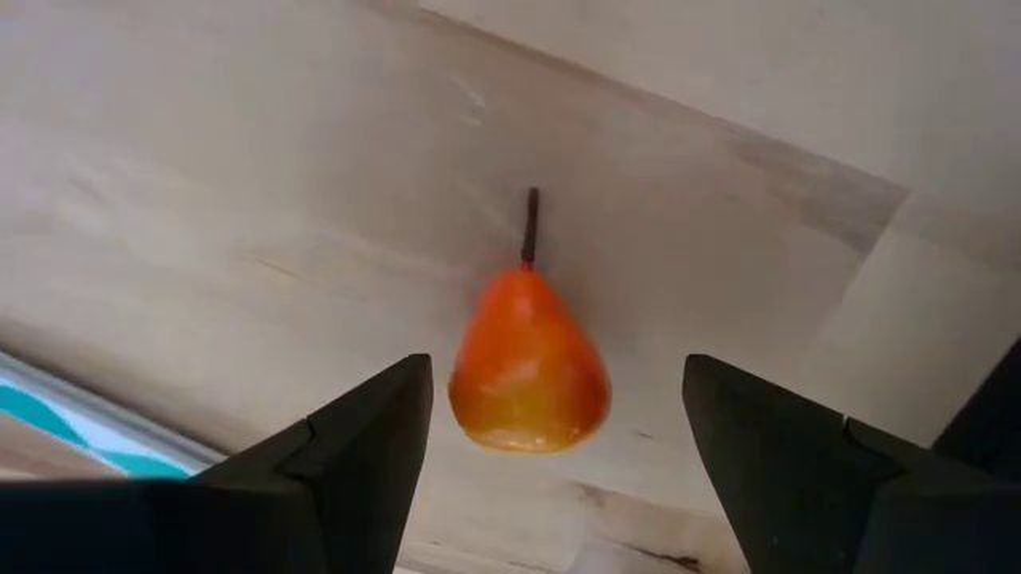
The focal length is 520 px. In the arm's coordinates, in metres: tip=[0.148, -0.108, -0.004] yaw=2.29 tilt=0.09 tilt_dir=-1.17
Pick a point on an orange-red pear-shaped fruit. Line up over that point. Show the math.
Orange-red pear-shaped fruit: pixel (527, 370)
Where the gripper would land: (562, 382)
Error right in the picture ~ -0.007 m
Error up in the picture ~ 0.010 m
Picture right, in the arm's axes = (cos(yaw), sin(yaw)) = (cos(2.29), sin(2.29)) = (-0.659, 0.752)
Picture up, in the arm's axes = (-sin(yaw), cos(yaw)) = (-0.752, -0.659)
Move = error right * picture right + error up * picture up = -0.007 * (-0.659, 0.752) + 0.010 * (-0.752, -0.659) = (-0.003, -0.012) m
Goal = tip + move = (0.148, -0.108) + (-0.003, -0.012) = (0.145, -0.120) m
Length of the move = sqrt((-0.003)**2 + (-0.012)**2) = 0.012 m
Already lined up (within 0.02 m)? 0.012 < 0.02, so yes
